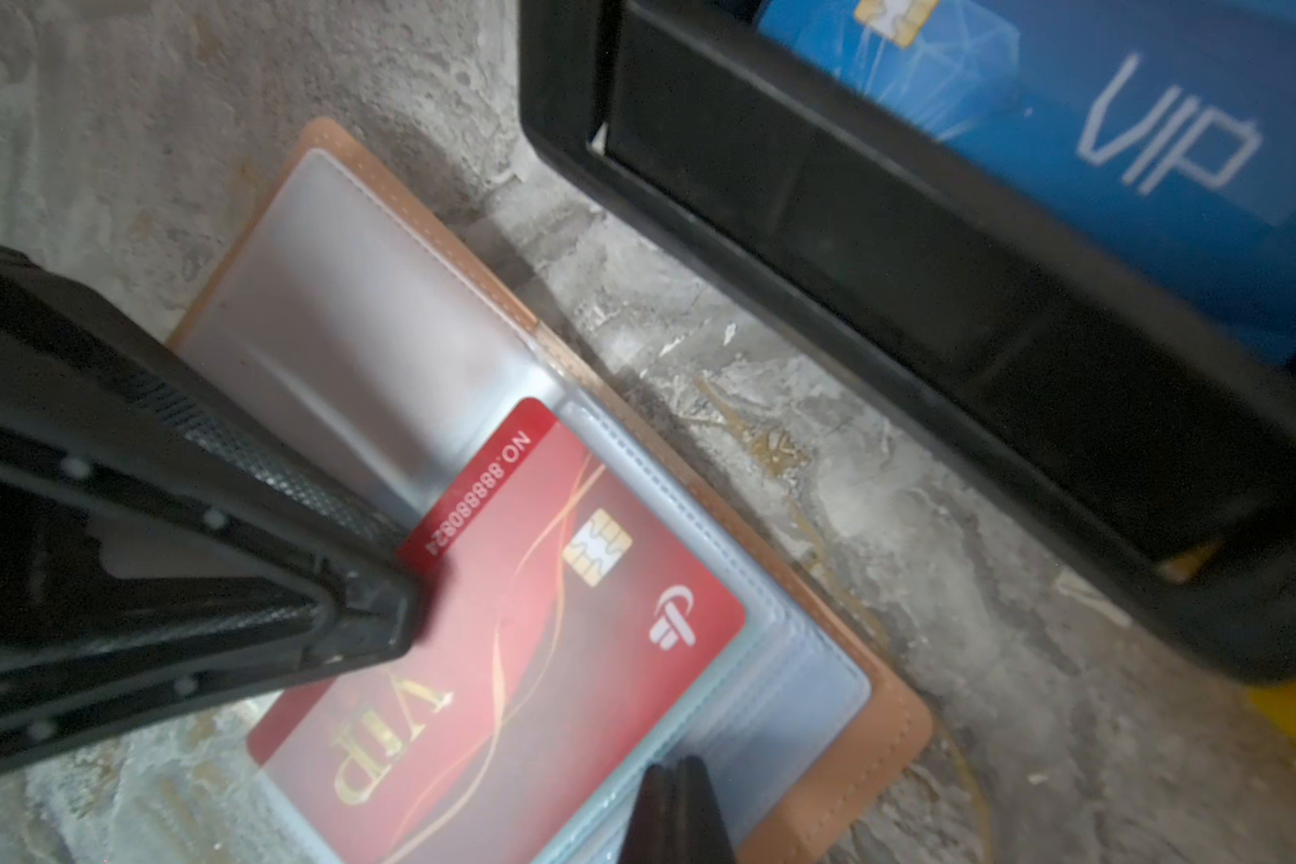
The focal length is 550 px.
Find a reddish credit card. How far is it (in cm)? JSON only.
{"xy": [440, 756], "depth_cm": 10.1}
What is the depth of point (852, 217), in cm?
6.5
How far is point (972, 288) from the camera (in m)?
0.062
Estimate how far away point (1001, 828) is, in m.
0.093
